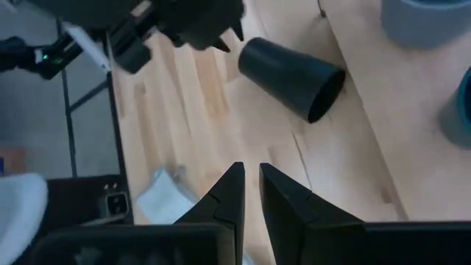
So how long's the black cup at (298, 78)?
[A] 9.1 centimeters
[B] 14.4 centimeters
B
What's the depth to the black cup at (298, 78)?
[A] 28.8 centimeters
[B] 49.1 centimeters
A
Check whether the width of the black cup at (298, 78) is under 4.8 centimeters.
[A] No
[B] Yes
A
